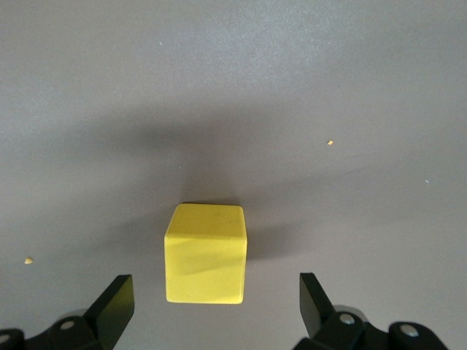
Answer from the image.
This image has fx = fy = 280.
(1) Find the left/right offset of the block relative to the tips of the gripper. Roughly is fine.
Solution: Left by 8 mm.
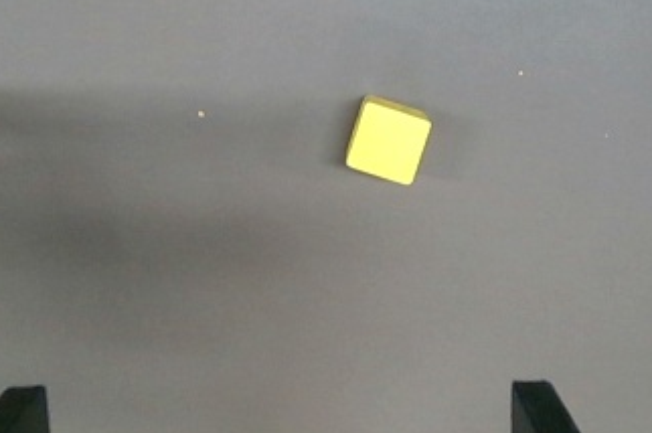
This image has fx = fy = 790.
(2) Find the left/right offset of the block relative to the tips of the gripper.
A) left by 56 mm
B) right by 56 mm
Solution: B)
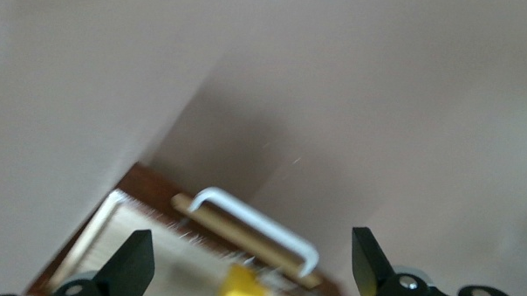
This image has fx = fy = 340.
(3) Find the left/right offset of the handle relative to the tips of the gripper.
A) right by 56 mm
B) left by 56 mm
Solution: B)
